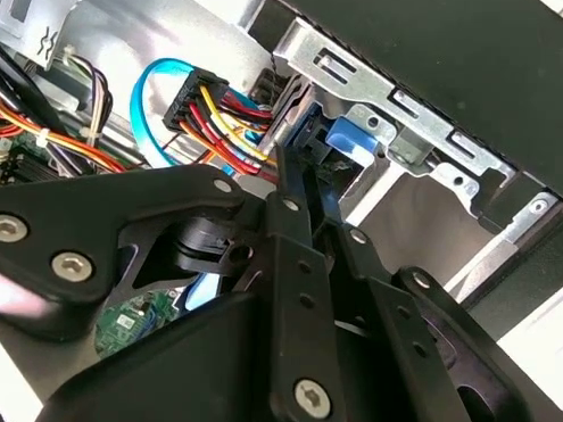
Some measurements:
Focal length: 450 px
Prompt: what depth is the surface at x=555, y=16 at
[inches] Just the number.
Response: 4.6

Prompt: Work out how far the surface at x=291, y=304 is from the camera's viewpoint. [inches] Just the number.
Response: 3.2

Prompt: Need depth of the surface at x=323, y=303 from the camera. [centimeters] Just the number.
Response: 8.6

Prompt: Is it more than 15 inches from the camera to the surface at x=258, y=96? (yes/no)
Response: No

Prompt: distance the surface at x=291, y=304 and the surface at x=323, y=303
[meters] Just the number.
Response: 0.008

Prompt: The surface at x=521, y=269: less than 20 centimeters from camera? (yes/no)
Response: Yes

